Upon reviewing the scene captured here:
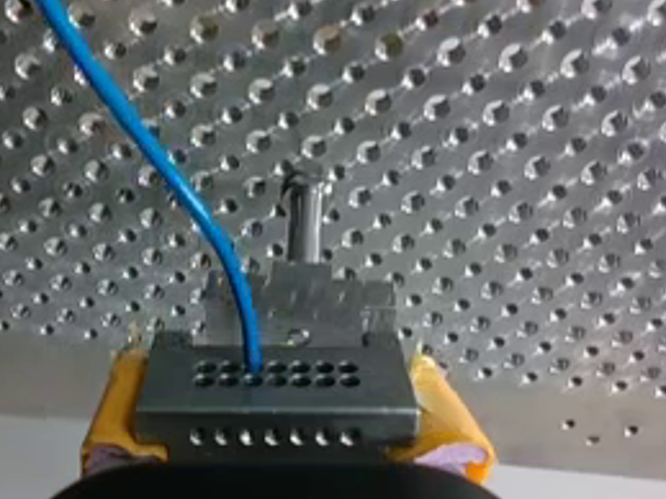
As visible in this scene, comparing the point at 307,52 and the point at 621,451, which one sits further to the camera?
the point at 621,451

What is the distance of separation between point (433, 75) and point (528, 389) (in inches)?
6.68

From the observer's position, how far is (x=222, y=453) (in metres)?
0.124

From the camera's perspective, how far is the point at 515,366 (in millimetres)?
357

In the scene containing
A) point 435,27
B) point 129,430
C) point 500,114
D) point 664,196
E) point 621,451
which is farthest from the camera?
point 621,451

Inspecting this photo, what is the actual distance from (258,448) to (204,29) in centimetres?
17.0

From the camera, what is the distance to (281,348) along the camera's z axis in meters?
0.135

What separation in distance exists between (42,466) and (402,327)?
0.221m

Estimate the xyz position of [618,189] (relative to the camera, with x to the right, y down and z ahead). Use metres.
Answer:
(0.103, -0.022, 0.294)

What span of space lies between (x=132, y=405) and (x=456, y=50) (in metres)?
0.175

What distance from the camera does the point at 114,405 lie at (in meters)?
0.128

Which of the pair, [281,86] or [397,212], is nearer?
[281,86]

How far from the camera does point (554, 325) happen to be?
33.9 centimetres

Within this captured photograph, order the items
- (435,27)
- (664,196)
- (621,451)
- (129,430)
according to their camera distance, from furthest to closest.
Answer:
(621,451) > (664,196) > (435,27) > (129,430)

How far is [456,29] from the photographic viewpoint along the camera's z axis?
9.96 inches

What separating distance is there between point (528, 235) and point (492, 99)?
2.47 inches

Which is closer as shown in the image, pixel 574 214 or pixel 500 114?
pixel 500 114

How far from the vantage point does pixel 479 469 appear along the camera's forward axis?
128 mm

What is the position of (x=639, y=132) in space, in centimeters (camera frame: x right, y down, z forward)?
(10.4, -4.0, 27.8)

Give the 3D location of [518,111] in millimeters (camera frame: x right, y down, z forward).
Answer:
(63, -47, 272)

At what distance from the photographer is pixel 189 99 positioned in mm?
268

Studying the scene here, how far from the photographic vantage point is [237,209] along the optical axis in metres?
0.299

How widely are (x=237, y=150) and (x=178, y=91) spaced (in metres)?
0.031
